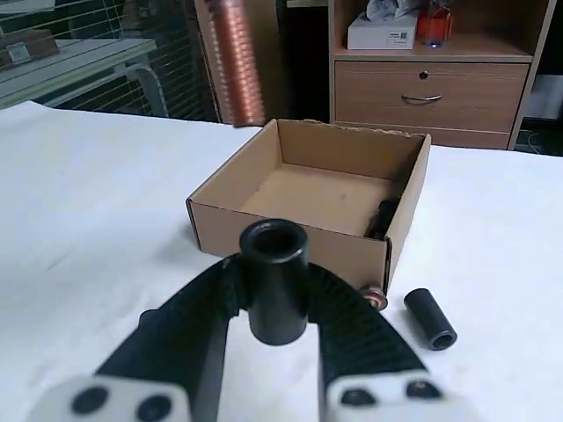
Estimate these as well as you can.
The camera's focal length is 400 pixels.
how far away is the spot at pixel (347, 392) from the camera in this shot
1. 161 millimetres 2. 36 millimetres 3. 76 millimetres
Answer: 3
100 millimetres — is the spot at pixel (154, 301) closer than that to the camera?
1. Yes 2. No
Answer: 2
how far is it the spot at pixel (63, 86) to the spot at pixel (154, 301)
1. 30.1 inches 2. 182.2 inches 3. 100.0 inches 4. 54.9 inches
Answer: 1
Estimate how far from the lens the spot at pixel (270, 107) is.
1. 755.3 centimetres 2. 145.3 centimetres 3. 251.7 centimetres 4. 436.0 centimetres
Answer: 2
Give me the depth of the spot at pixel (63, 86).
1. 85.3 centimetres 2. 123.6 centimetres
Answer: 1
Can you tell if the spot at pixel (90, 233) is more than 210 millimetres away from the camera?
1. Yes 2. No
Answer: 1
